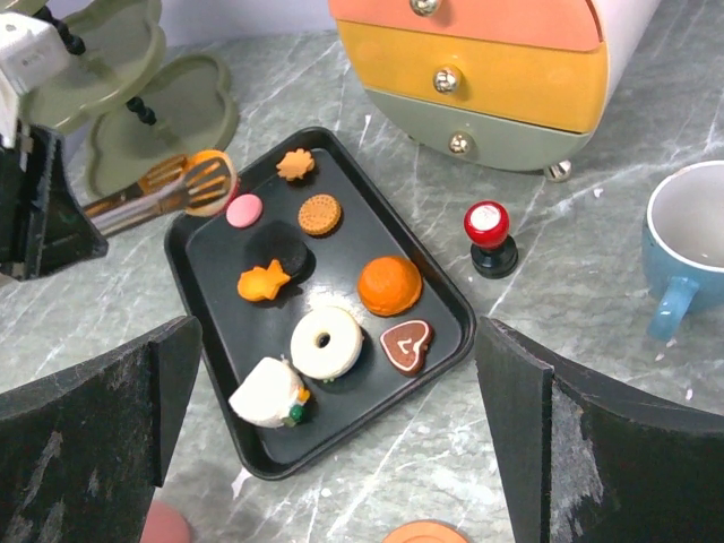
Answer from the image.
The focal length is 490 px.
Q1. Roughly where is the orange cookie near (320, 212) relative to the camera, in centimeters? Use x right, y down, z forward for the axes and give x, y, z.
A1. (-3.7, -6.2, 53.6)

